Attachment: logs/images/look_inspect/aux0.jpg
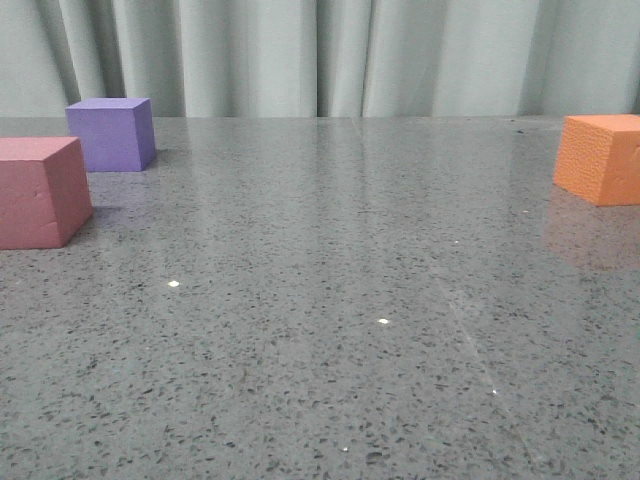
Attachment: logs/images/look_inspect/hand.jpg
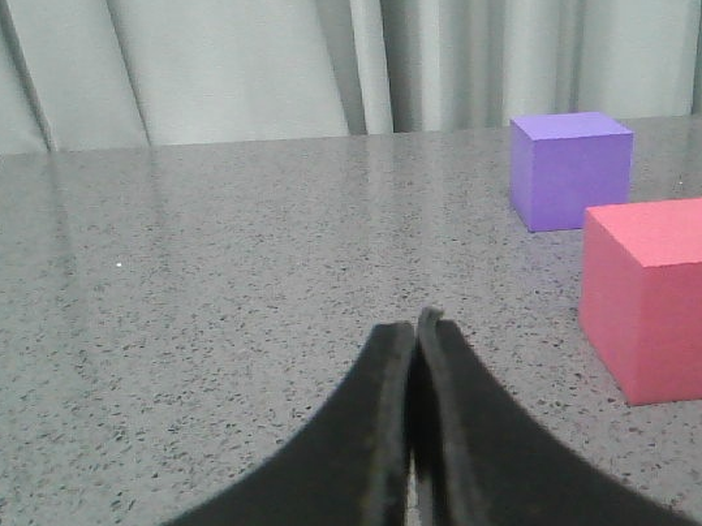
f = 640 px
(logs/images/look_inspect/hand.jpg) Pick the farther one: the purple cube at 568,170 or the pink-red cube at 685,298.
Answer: the purple cube
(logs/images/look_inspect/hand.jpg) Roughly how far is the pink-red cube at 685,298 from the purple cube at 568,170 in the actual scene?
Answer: 16.7 cm
